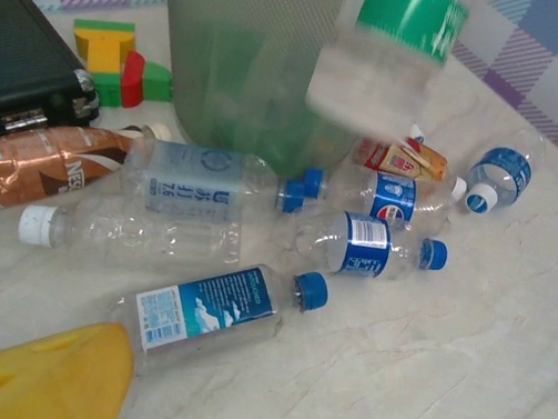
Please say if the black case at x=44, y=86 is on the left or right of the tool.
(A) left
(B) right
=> A
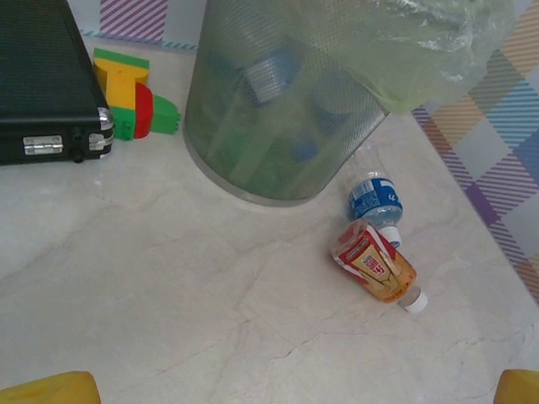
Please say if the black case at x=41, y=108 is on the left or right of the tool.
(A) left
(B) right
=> A
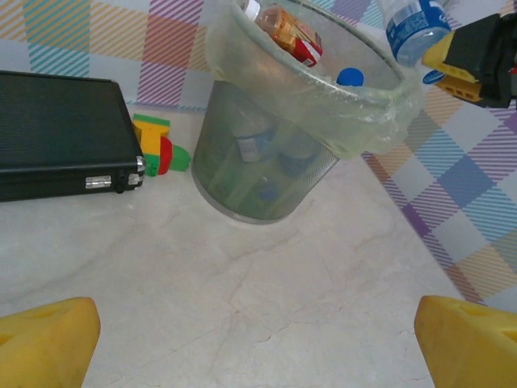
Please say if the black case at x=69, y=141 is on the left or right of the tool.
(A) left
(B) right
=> A
